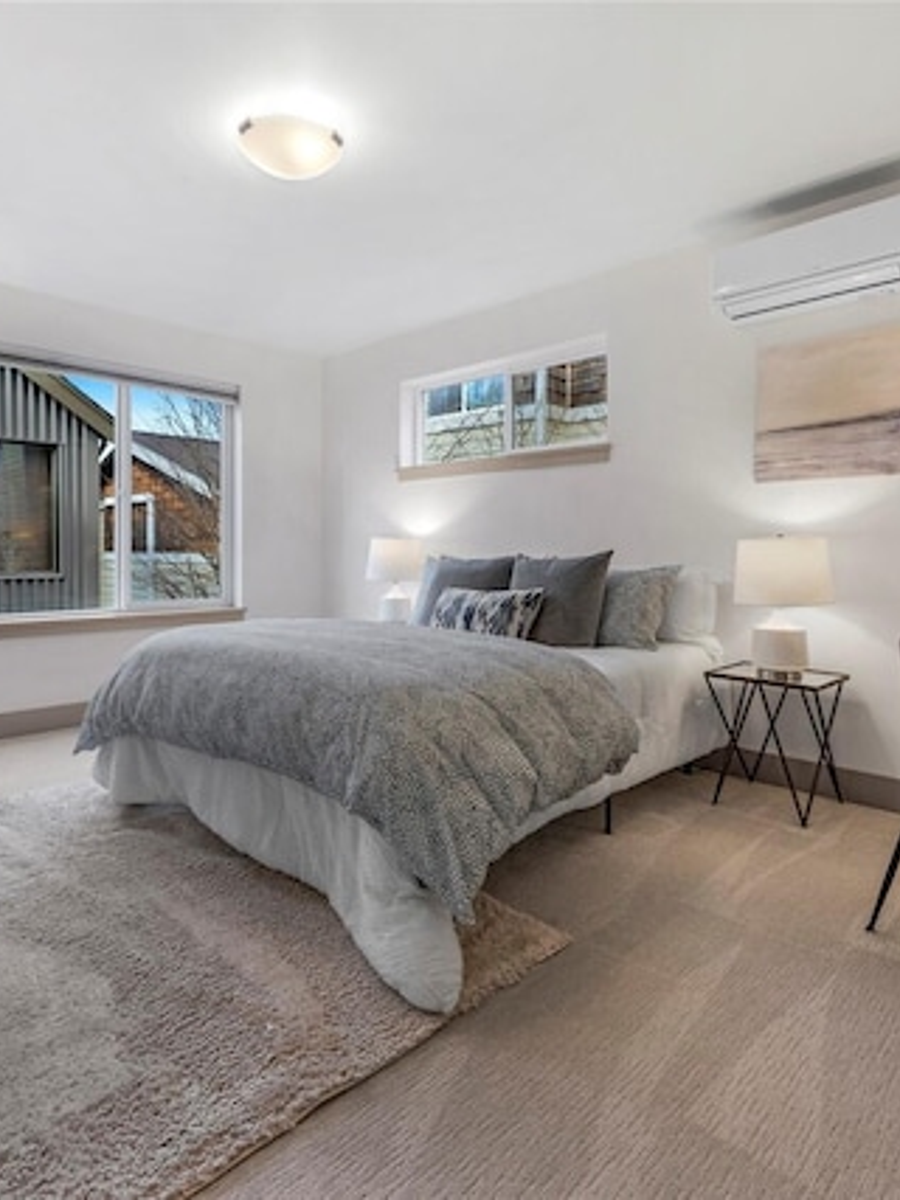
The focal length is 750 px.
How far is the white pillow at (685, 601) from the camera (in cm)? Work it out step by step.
Edges: (688, 569), (688, 643)
Real span ≈ 33.3 cm
Span in the image = 643 - 569 = 74 px
Depth = focal length * real span / span in the image = 750 * 33.3 / 74 = 337.5 cm
